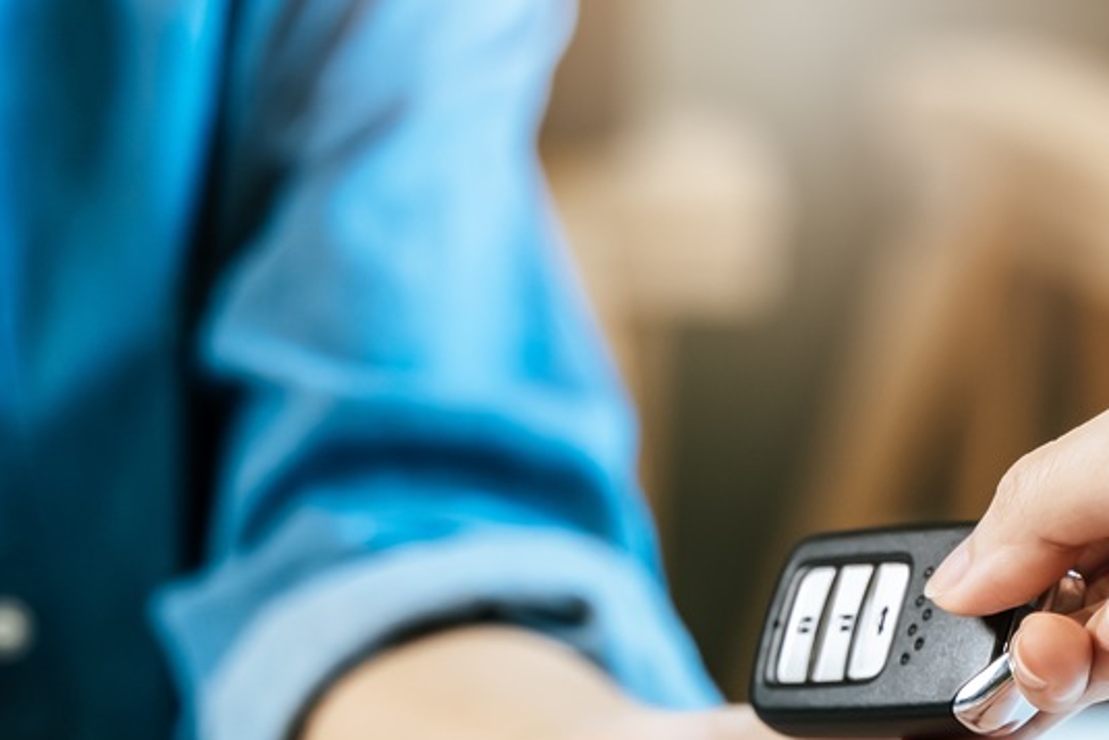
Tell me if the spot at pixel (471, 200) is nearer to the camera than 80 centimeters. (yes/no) no
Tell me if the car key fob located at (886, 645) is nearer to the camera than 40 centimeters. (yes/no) no
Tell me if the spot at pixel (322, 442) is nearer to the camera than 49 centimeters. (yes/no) no
